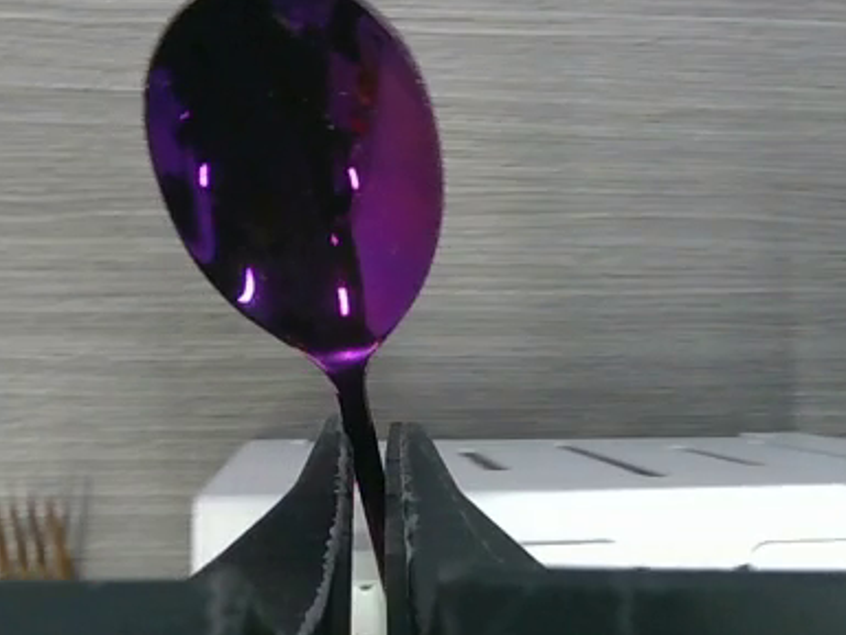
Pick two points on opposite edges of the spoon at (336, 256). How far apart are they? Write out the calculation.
True size ≈ 3.4 cm
Endpoints: (237, 306), (442, 204)
Size in pixels = sqrt((442 - 237)^2 + (306 - 204)^2) = 229 px
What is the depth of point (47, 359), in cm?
28.0
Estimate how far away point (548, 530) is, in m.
0.16
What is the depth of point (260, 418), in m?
0.29
